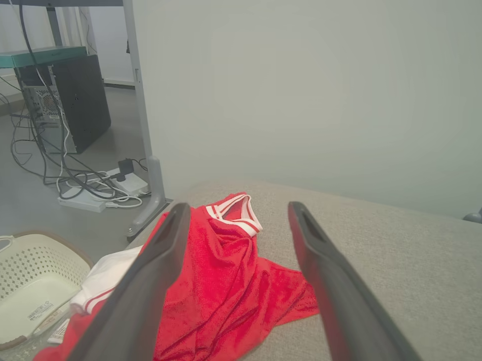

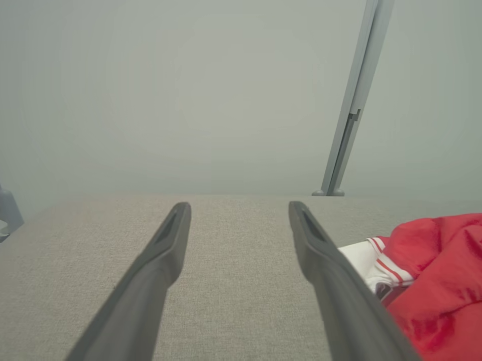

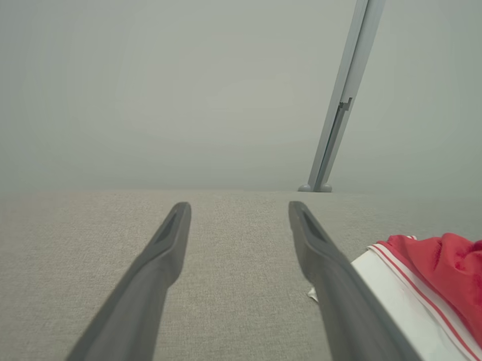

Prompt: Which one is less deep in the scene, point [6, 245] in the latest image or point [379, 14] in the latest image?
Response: point [6, 245] in the latest image

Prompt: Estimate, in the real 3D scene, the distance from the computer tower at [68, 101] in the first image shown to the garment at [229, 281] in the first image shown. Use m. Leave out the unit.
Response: 1.381

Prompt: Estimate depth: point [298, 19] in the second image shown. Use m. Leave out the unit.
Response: 0.601

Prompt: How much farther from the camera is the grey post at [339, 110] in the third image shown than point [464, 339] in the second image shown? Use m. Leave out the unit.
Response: 0.497

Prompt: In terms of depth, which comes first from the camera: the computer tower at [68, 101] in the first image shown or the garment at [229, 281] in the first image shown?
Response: garment

